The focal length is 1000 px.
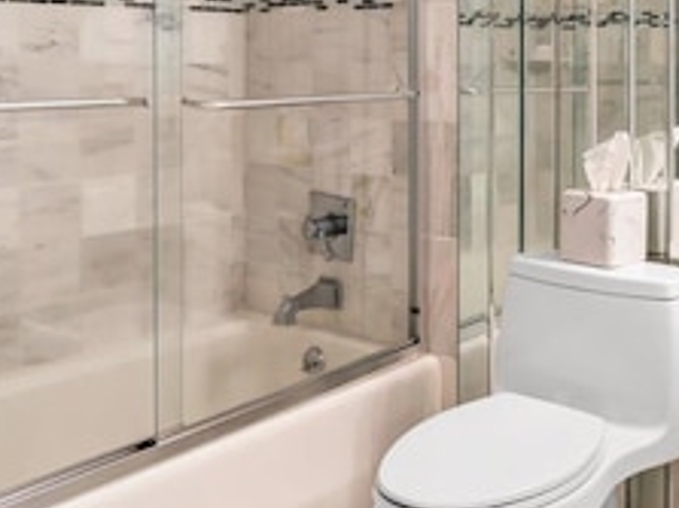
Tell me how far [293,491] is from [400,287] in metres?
0.57

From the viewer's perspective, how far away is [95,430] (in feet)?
7.83

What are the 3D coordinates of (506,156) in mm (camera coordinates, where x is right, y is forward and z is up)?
(388, 2289, 225)

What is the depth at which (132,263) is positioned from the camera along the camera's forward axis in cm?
272

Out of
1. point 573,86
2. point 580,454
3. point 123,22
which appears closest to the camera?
point 580,454

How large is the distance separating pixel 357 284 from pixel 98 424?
65cm

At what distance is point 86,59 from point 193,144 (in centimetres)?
32

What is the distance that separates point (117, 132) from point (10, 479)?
872 mm

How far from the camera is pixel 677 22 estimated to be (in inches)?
75.5

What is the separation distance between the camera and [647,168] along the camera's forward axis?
199 centimetres

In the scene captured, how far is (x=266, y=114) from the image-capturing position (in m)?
2.66

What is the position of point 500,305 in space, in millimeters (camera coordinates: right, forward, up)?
(384, 2358, -123)

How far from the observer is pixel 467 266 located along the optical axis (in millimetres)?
2414

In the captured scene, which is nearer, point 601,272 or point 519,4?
point 601,272

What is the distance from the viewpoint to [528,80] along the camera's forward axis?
222cm

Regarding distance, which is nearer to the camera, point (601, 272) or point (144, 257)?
point (601, 272)

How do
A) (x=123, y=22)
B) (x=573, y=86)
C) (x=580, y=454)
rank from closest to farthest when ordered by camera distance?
(x=580, y=454) → (x=573, y=86) → (x=123, y=22)

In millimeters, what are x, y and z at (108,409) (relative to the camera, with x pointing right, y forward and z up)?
(-494, 2448, -344)

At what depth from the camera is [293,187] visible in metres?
2.67

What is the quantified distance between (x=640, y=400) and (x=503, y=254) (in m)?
0.62

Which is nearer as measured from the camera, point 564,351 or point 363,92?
point 564,351

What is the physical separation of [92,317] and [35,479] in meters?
0.71

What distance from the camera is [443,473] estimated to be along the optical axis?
1628 mm
